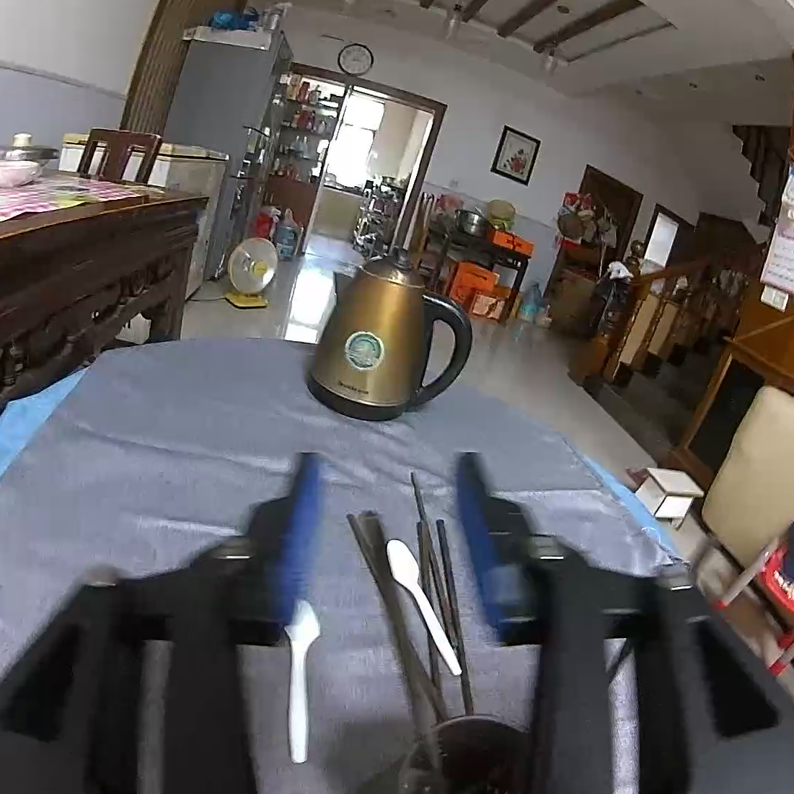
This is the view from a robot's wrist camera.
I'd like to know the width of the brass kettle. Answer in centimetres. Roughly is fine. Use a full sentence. The real-world width of the brass kettle is close to 22 centimetres.
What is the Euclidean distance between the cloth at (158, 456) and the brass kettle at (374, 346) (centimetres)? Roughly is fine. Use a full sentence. As the crow flies, the cloth at (158, 456) to the brass kettle at (374, 346) is 31 centimetres.
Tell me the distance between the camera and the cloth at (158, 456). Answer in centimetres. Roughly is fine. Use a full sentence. The estimated depth of the cloth at (158, 456) from the camera is 41 centimetres.
